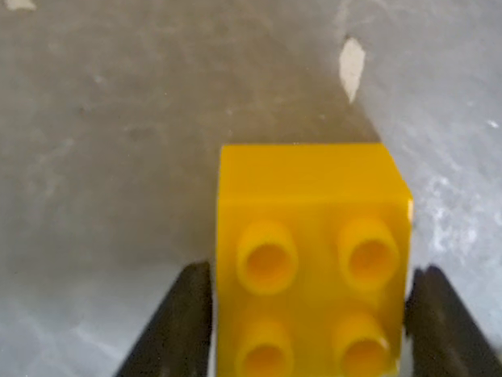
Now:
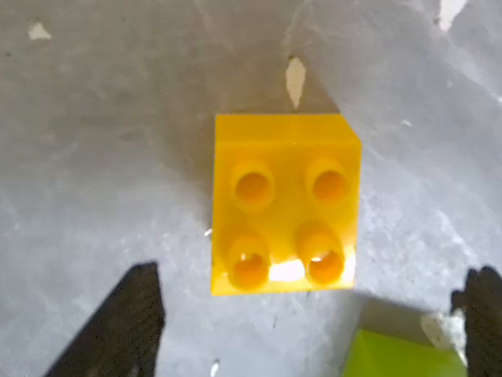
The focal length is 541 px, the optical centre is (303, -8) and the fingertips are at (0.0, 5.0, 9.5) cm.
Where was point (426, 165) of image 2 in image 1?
out of view
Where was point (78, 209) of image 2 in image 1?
[75, 222]
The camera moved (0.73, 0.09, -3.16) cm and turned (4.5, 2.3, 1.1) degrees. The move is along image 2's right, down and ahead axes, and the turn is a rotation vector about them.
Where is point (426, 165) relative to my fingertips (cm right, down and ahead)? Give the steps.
Same point in image 1: out of view, so can't triangulate
Estimated depth ≈ 14.1 cm
Right of the camera ≈ 3.2 cm
Down from the camera ≈ 4.2 cm
Offset = (right, down, depth) − fingertips = (3.2, 4.2, 14.1) − (0.0, 5.0, 9.5) = (3.2, -0.8, 4.6) cm
Between the fingers? no
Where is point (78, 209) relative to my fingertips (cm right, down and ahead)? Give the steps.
Same point in image 1: (75, 222)
Lens distortion: small
Corrected for the turn = (75, 222) rotated by (-4.5, -2.3, -1.1) degrees = (45, 284)
Shift in y = 284 − 209 = 75 px
Pixels from centre = 284 − (-8) = 292 px
Depth = (focal length × move down − pixels from centre × move ahead) ÷ shift = (541 × 0.09 − 292 × (-3.16)) ÷ 75 = (48.69 − (-922.72)) ÷ 75 = 971.41 ÷ 75 = 13.0 cm
Right of the camera ≈ -5.4 cm
Down from the camera ≈ 4.9 cm
Offset = (right, down, depth) − fingertips = (-5.4, 4.9, 13.0) − (0.0, 5.0, 9.5) = (-5.4, -0.1, 3.5) cm
Between the fingers? no
